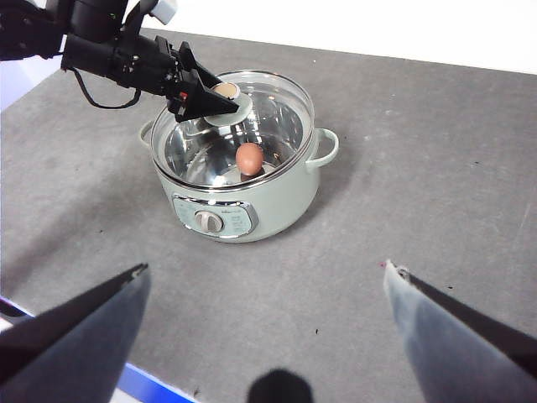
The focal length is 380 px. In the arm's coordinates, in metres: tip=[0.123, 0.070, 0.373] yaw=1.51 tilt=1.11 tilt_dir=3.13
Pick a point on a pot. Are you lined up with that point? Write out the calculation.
Pot: at (277, 211)
Going straight down, the gripper lands: below the image
Error right in the image ~ -0.021 m
Error up in the image ~ 0.269 m
Image right, in the arm's axes = (cos(yaw), sin(yaw)) = (cos(1.51), sin(1.51)) = (0.061, 0.998)
Image up, in the arm's axes = (-sin(yaw), cos(yaw)) = (-0.998, 0.061)
Move = error right * image right + error up * image up = -0.021 * (0.061, 0.998) + 0.269 * (-0.998, 0.061) = (-0.270, -0.005) m
Target = tip + move = (0.123, 0.070) + (-0.270, -0.005) = (-0.147, 0.065) m
Length of the move = sqrt((-0.270)**2 + (-0.005)**2) = 0.270 m
Lined up (within 0.02 m)? 0.270 >= 0.02, so no
